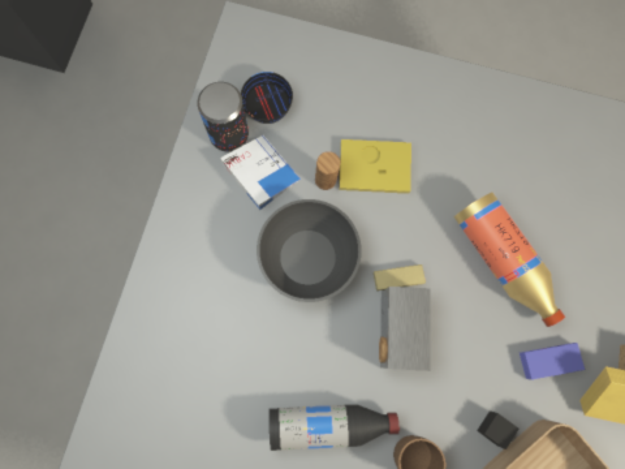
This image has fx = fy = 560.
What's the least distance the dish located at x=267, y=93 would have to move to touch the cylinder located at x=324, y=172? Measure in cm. 10 centimetres
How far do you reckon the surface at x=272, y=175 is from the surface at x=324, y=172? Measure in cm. 11 centimetres
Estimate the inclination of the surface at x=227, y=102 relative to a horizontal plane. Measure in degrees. 0°
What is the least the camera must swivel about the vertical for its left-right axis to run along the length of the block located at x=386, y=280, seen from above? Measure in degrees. 9°
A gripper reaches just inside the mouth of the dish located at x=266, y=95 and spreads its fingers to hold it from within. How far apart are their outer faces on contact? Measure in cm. 8 centimetres
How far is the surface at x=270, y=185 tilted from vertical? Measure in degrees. 68°
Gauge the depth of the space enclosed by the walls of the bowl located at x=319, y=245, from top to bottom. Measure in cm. 6 centimetres
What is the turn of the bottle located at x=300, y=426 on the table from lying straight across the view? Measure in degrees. 3°
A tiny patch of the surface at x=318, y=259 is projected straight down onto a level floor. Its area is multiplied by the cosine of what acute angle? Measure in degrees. 0°
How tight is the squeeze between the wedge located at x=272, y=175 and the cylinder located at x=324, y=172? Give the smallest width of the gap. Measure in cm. 2 centimetres
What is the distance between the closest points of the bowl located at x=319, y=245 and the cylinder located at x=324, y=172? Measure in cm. 4 centimetres
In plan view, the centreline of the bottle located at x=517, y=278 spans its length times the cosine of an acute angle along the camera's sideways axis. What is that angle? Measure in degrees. 58°
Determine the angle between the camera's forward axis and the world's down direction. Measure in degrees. 13°
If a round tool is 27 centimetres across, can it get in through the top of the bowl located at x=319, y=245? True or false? False
